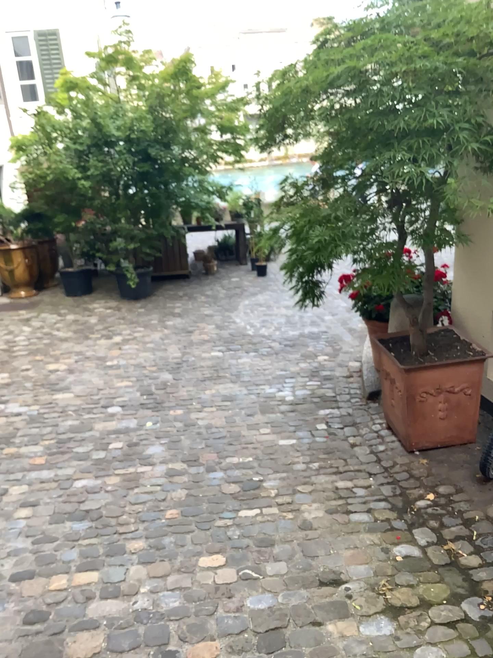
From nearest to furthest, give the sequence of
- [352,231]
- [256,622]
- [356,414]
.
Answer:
[256,622], [352,231], [356,414]

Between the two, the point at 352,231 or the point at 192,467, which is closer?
the point at 352,231

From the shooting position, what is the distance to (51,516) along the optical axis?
8.88 ft

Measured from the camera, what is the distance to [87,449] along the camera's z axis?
11.1ft

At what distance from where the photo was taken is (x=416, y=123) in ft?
7.02

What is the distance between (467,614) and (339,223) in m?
1.63

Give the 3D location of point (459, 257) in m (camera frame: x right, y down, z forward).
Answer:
(1.39, -0.42, 3.58)

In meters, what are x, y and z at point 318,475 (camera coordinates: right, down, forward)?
(0.40, 0.84, 3.00)

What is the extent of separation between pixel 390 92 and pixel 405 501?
1872 millimetres

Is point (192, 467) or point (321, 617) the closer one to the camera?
point (321, 617)

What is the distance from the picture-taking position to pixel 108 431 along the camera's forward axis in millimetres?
3625

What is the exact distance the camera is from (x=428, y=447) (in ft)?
10.3

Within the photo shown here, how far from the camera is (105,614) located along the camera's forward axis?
81.4 inches

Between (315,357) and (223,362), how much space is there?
82cm

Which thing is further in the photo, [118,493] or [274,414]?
[274,414]

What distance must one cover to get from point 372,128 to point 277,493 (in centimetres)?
182

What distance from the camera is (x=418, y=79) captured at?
216cm

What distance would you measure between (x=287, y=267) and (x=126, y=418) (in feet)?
5.96

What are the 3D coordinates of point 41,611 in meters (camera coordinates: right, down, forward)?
(-0.78, 1.10, 2.10)

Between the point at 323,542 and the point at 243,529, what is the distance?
372mm

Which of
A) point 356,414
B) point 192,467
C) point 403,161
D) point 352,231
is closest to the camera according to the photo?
point 403,161

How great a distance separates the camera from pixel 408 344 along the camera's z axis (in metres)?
3.14

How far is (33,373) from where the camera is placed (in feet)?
15.7
